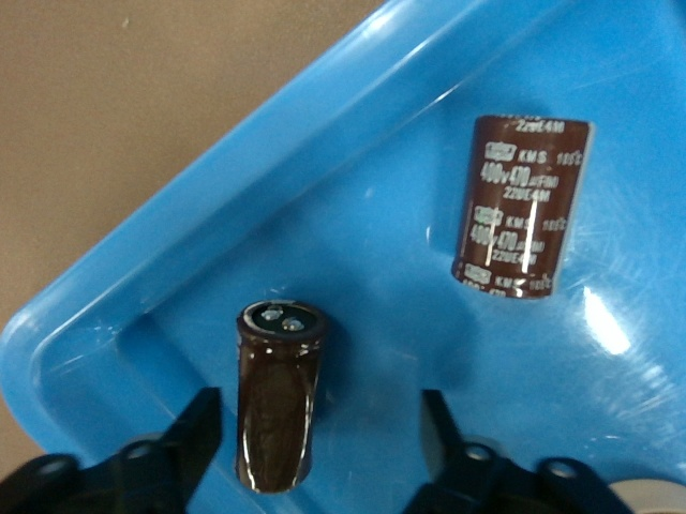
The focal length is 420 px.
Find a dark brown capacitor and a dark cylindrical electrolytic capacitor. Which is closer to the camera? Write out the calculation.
Dark brown capacitor: pixel (527, 163), depth ~ 9.9 cm
Dark cylindrical electrolytic capacitor: pixel (282, 332), depth ~ 12.7 cm
Compare the depths: 9.9 < 12.7
Answer: dark brown capacitor
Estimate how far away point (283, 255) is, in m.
0.143
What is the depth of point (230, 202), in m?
0.110
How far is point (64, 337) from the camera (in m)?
0.131
